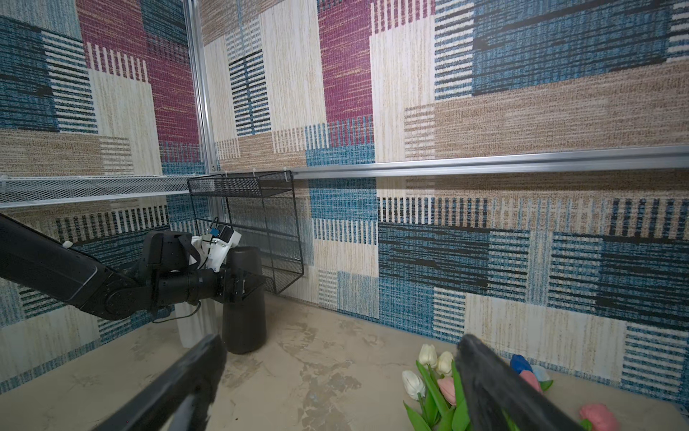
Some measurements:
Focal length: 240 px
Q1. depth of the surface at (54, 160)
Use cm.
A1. about 57.8 centimetres

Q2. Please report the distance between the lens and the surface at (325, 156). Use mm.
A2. about 675 millimetres

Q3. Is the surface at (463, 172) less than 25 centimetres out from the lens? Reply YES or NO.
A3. NO

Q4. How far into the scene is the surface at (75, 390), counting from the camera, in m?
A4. about 0.480 metres

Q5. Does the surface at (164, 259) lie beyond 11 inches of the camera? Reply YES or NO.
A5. YES

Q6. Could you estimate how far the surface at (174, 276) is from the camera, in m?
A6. about 0.443 metres

